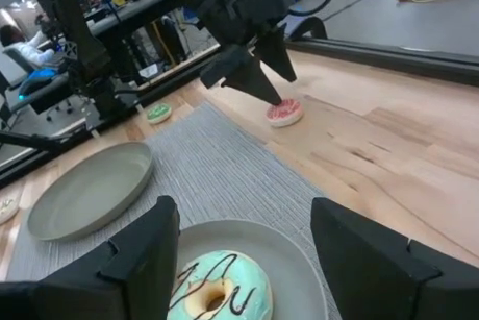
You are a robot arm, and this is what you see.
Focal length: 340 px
hand lateral shift for the grey-green plate at 95,191	Left 0.184 meters
